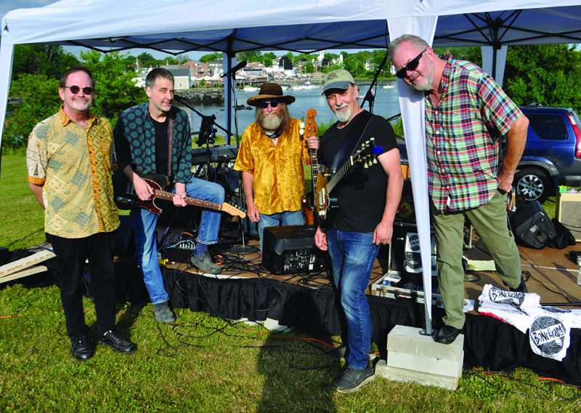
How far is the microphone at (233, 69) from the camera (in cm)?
639.1
